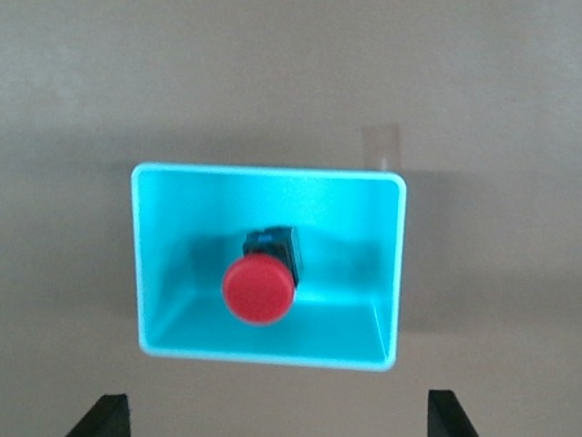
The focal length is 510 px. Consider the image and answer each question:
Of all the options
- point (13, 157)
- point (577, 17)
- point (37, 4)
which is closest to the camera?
point (577, 17)

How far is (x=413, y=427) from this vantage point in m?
0.367

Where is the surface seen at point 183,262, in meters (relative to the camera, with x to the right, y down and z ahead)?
(-0.072, 0.030, 0.342)

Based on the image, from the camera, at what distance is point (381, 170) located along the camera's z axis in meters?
0.329

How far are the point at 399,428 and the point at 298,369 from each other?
8.7 centimetres

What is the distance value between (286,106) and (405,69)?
0.257 ft

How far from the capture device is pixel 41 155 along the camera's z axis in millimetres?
353

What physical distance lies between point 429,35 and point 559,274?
7.04 inches

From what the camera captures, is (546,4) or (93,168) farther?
(93,168)

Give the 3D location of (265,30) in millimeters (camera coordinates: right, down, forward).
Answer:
(-16, -118, 317)

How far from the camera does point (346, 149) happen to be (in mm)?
328

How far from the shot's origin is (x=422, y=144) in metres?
0.322

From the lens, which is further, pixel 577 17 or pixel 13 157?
pixel 13 157

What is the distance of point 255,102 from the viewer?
1.077 ft

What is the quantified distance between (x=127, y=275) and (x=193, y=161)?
98mm

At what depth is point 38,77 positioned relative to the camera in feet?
1.118

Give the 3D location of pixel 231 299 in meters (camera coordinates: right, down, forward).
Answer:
(-0.032, 0.044, 0.279)

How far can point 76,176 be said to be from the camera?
1.159 ft

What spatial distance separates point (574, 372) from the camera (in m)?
0.343

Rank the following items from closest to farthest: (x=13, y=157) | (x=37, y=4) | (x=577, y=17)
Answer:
(x=577, y=17) → (x=37, y=4) → (x=13, y=157)

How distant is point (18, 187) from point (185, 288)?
13.8 centimetres

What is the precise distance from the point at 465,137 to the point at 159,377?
277mm

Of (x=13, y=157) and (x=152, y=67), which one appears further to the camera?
(x=13, y=157)
